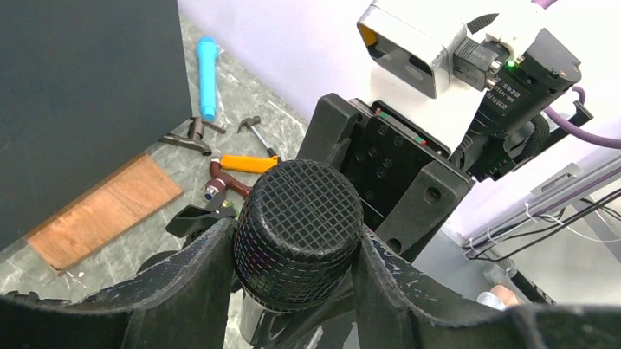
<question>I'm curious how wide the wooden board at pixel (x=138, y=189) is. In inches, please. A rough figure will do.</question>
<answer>3 inches.</answer>
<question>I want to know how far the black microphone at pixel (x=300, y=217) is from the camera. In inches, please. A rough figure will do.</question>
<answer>5 inches.</answer>
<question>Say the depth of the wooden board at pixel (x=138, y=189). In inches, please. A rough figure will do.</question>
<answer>24 inches.</answer>
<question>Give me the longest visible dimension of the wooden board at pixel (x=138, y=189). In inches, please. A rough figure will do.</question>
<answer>8 inches.</answer>
